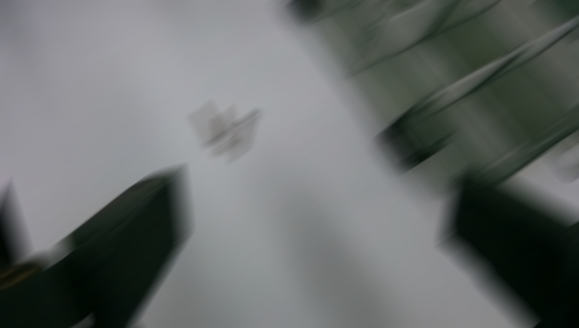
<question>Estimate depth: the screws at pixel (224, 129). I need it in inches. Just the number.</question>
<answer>6.7</answer>
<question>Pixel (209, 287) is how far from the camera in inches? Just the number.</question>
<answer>5.6</answer>
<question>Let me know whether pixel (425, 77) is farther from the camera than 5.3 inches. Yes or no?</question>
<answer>yes</answer>
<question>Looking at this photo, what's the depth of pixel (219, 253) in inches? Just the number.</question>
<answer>5.8</answer>
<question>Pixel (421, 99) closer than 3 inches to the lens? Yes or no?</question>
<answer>no</answer>
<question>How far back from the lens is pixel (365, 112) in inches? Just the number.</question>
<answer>7.2</answer>
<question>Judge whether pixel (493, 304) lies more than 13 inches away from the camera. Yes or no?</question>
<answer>no</answer>
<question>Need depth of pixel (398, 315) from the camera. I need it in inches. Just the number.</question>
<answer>5.7</answer>
